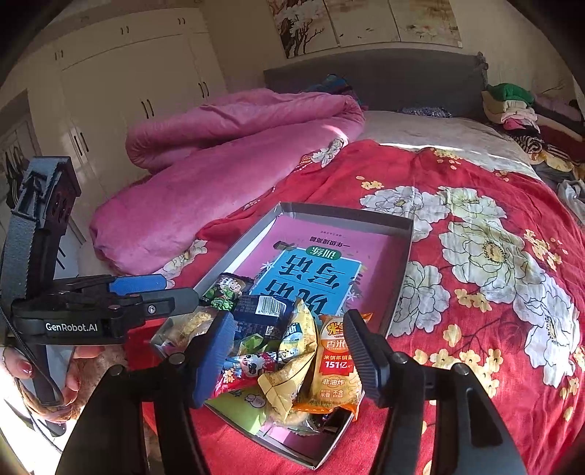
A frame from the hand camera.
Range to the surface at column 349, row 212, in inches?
Looks like 12.7 in.
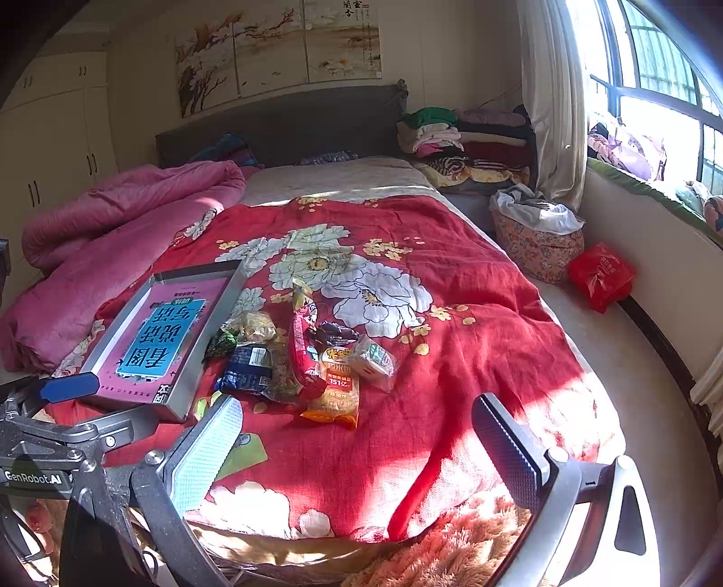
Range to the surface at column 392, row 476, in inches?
Looks like 7.9 in.
